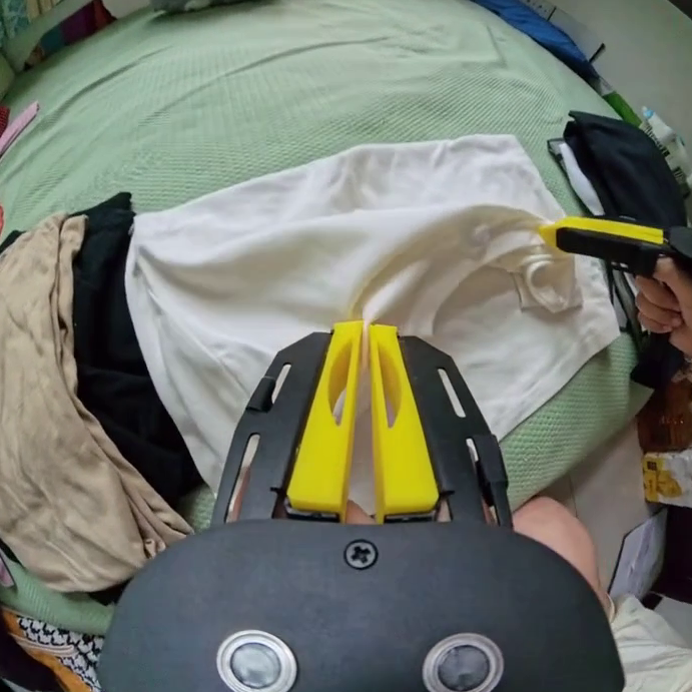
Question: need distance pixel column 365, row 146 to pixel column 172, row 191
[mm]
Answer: Close to 254 mm.

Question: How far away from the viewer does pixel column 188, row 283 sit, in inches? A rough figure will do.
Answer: Roughly 10 in.

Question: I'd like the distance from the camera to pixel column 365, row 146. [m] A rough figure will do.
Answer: Its depth is about 0.32 m.

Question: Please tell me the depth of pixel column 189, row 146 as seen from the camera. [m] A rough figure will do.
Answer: 0.30 m from the camera.

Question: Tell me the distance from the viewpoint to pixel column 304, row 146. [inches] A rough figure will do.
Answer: It's roughly 13 in from the lens.

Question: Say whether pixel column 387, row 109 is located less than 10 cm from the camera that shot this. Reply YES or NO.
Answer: NO

